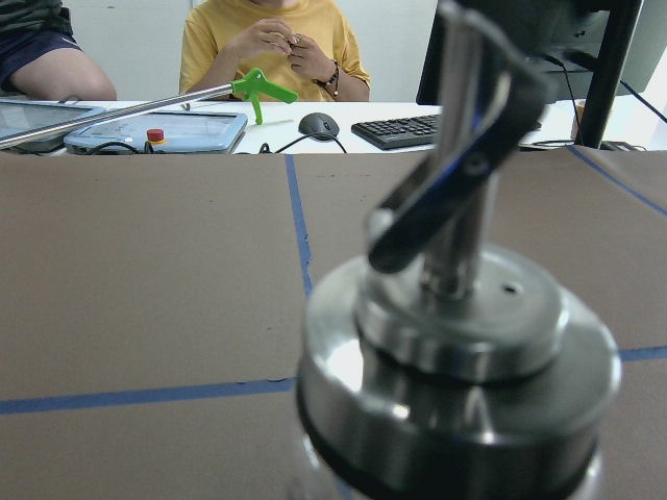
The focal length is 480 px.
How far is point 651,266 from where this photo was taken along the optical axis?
1.408ft

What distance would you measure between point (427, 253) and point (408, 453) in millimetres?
35

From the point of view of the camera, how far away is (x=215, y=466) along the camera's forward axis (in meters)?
0.238

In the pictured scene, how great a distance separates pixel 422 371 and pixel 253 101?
40.68 inches

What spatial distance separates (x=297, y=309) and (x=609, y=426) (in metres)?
0.206

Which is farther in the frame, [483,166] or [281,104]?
[281,104]

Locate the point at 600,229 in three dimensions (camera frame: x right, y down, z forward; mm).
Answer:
(268, -19, 486)

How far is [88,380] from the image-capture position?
0.282 m

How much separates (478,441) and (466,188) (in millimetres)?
42

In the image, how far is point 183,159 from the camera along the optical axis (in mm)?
594

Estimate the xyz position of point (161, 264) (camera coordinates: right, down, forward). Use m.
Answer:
(-0.141, 0.013, 0.393)

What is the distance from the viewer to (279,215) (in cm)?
47.9

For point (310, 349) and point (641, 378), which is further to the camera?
point (641, 378)

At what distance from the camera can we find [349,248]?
0.429m

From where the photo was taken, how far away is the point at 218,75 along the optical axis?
127.9 centimetres

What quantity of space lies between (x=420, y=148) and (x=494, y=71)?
0.949 m

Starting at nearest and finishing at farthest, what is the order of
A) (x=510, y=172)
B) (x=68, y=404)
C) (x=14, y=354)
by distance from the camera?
(x=68, y=404), (x=14, y=354), (x=510, y=172)

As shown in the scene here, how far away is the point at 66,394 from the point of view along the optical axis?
0.893 feet

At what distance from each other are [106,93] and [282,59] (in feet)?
1.608

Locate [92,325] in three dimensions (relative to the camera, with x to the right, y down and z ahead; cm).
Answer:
(-16.3, 5.2, 32.4)

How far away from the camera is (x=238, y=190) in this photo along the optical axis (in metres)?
0.525

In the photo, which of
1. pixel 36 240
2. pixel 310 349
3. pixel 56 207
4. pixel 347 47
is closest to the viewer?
pixel 310 349

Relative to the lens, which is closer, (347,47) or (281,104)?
(281,104)
